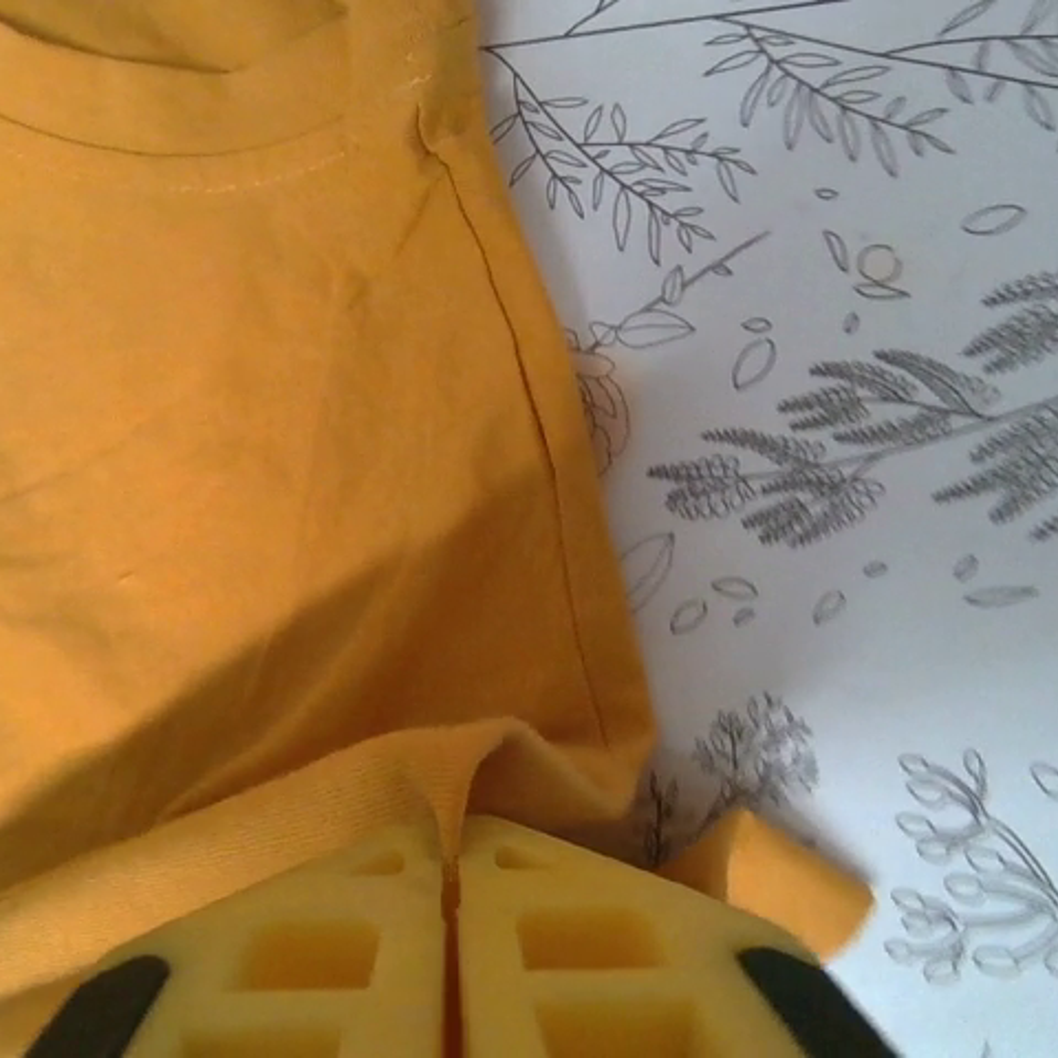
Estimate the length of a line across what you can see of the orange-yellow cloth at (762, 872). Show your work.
Physical size ≈ 2.7 cm
Edge pixels: (699, 839), (861, 924)
Size in the image = √((861 - 699)² + (924 - 839)²) = 183 px
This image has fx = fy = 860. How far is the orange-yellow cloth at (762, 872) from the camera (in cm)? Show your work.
Distance = focal length · physical size / size in the image = 860 · 2.7 / 183 = 12.7 cm
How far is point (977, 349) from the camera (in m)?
0.13
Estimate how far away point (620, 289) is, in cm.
14.4
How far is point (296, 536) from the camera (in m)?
0.16
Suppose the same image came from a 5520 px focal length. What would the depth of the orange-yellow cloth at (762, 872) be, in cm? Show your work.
Distance = focal length · physical size / size in the image = 5520 · 2.7 / 183 = 81.4 cm
